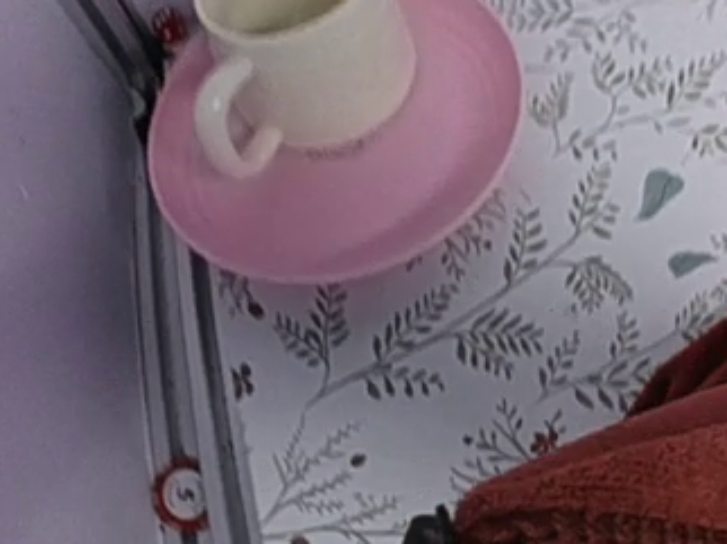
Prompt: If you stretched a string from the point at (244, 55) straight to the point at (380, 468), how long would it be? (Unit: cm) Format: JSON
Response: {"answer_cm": 18.9}

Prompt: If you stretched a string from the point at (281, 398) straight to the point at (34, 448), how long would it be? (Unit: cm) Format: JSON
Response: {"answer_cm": 11.2}

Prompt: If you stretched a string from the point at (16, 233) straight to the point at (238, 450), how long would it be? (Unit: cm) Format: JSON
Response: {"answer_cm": 14.1}

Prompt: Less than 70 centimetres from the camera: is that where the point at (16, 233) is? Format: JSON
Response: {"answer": true}

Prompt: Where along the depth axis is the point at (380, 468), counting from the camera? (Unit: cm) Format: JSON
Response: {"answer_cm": 32.4}

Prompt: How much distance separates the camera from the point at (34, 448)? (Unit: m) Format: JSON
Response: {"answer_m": 0.302}

